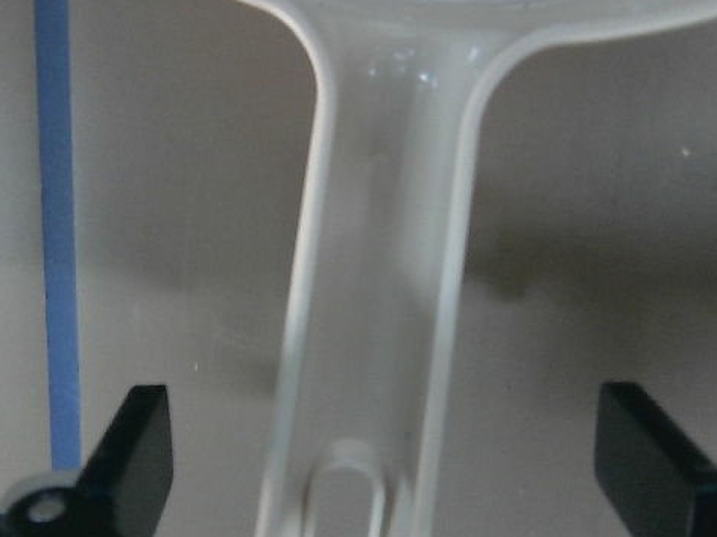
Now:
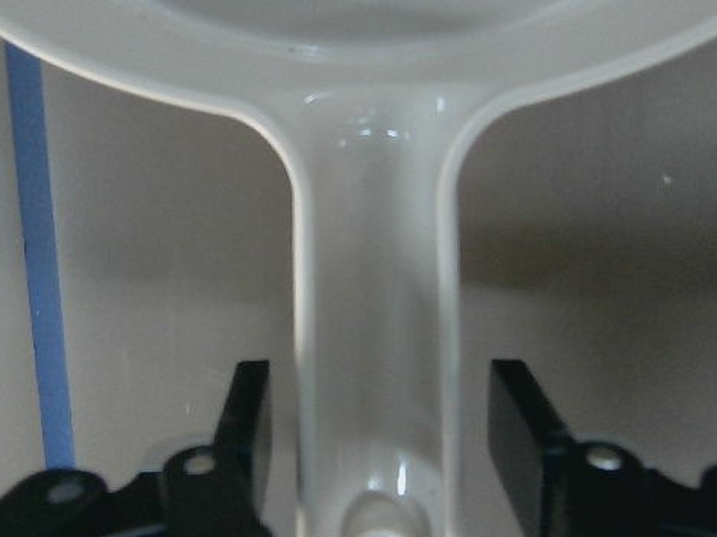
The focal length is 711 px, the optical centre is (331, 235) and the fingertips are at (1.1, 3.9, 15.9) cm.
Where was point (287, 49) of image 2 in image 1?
out of view
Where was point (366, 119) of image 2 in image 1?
[401, 54]
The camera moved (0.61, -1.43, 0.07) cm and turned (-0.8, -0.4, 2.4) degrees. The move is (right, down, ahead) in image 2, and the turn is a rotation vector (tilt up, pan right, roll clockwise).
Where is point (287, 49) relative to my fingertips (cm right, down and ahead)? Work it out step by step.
In image 1: out of view, so can't triangulate
Depth by eye: about 18.4 cm
Right of the camera = (x - centre x) * depth / focal length = (287 - 331) * 18.4 / 711 = -1.1 cm
Down from the camera = (y - centre y) * depth / focal length = (49 - 235) * 18.4 / 711 = -4.8 cm
From the fingertips = (right, down, depth) - fingertips = (-1.1, -4.8, 18.4) - (1.1, 3.9, 15.9) = (-2.2, -8.7, 2.5) cm
If I closed now, would that point be between the fingertips? no
